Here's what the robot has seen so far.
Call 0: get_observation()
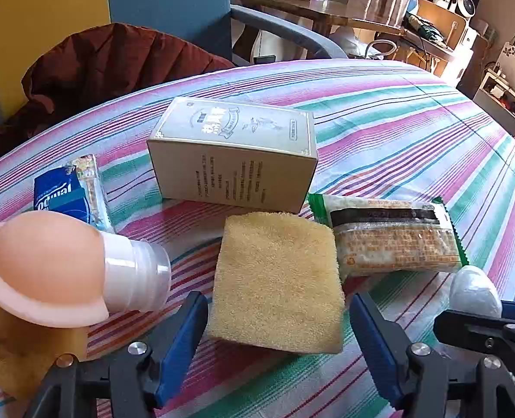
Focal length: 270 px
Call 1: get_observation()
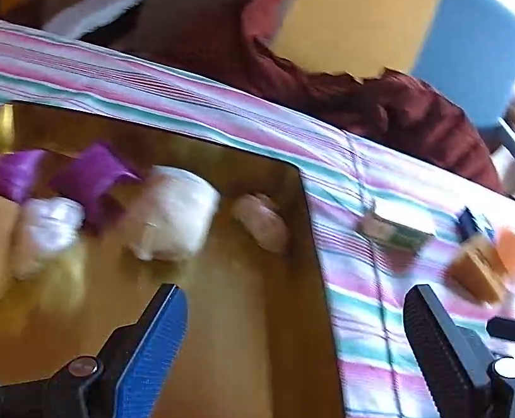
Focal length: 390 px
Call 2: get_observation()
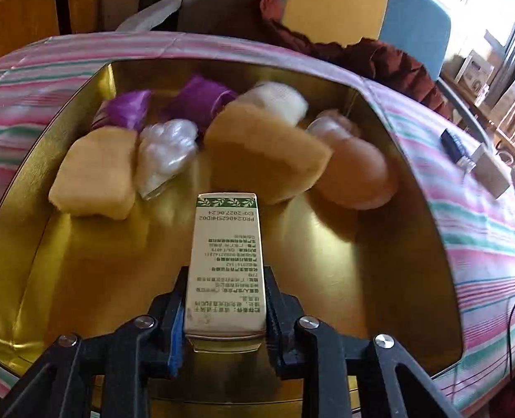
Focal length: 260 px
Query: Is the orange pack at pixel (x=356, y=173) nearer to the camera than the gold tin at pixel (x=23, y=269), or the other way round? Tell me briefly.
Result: Should be the gold tin.
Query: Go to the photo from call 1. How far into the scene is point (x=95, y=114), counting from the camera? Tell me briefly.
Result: 301 millimeters, roughly.
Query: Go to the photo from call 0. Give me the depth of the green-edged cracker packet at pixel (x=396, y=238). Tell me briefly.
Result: Close to 138 millimeters.
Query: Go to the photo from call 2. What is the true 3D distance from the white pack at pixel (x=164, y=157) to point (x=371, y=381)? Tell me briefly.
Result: Around 151 millimeters, point to point.
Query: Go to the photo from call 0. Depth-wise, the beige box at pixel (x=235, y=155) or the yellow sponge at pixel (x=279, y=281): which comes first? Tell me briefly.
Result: I'd say the yellow sponge.
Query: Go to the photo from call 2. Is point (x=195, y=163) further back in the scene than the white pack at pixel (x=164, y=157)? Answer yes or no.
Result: yes
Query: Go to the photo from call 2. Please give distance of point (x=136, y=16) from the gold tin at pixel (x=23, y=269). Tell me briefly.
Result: approx 682 millimeters
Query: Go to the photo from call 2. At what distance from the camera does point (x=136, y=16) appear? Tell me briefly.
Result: I'd estimate 476 millimeters.
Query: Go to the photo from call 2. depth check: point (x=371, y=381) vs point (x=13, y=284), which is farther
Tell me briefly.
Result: Point (x=13, y=284) is more distant.
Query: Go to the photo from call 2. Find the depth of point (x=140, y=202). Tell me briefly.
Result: 170 millimeters.
